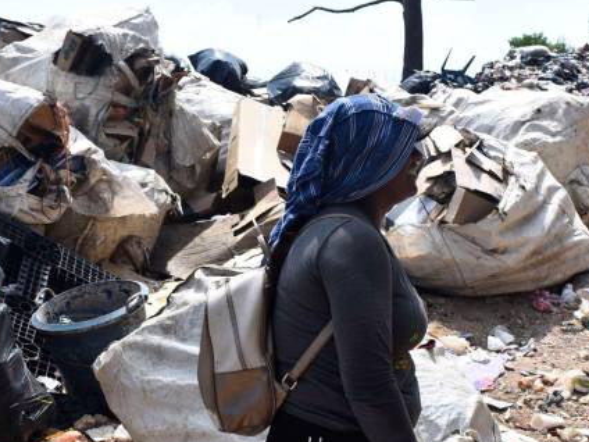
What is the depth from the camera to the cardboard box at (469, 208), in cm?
445.7
